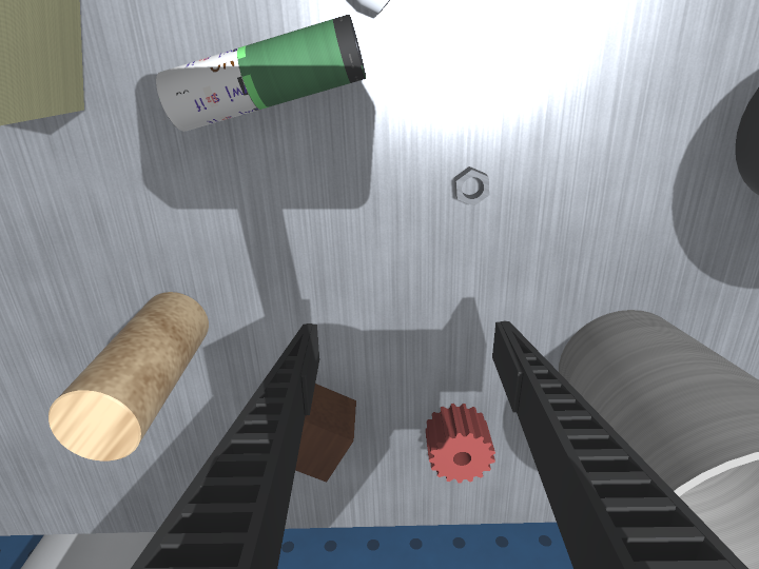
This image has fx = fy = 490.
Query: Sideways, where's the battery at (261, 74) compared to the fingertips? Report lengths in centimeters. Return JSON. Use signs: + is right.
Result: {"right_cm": -4.9}
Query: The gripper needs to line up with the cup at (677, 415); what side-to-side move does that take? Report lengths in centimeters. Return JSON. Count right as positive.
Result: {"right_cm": 8.4}
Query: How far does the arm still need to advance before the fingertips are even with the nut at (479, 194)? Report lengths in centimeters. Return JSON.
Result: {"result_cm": 3.5}
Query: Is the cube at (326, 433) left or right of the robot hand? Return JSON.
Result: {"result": "left"}
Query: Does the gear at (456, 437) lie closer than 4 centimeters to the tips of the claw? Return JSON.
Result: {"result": false}
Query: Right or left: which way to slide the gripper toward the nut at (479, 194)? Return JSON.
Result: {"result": "right"}
